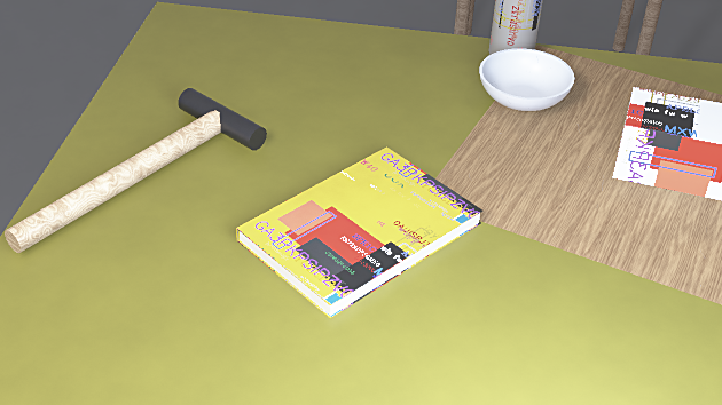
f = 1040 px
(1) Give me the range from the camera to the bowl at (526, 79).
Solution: It's about 1.20m away.
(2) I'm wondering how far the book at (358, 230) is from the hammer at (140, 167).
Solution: 0.23m
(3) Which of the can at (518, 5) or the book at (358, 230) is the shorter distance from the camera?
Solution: Going with the book.
